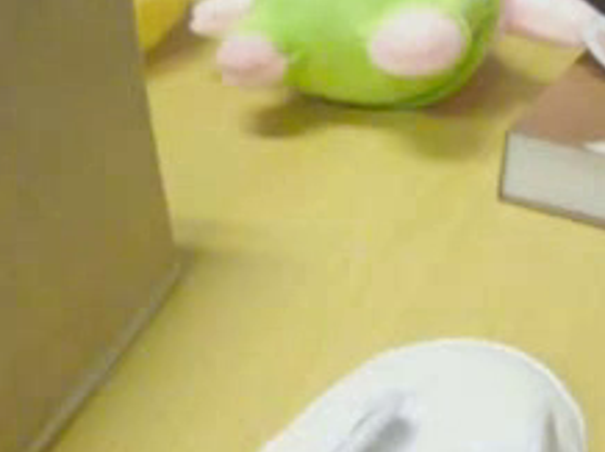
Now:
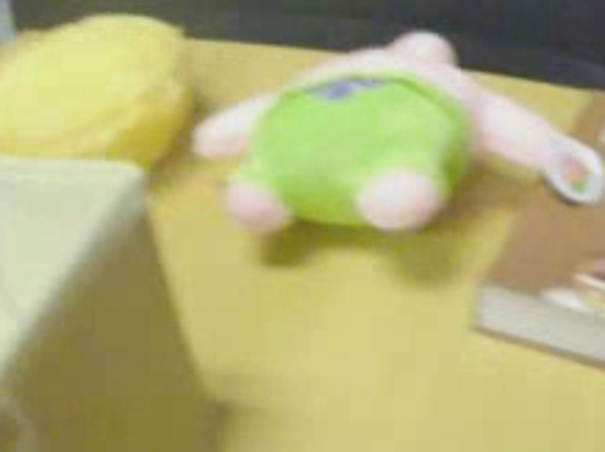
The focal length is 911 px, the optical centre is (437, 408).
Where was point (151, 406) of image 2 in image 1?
[96, 171]
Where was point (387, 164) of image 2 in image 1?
[404, 7]
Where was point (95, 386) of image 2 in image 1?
[20, 106]
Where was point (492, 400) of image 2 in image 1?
[523, 261]
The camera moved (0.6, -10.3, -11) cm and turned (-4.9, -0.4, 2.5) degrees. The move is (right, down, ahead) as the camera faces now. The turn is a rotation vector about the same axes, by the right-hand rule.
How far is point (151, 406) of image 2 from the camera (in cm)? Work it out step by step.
Same point in image 1: (96, 171)
Lens distortion: too large to triangulate
Depth ≈ 38.3 cm
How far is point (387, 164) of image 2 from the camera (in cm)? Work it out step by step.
Same point in image 1: (404, 7)
Lens distortion: too large to triangulate
Depth ≈ 49.9 cm
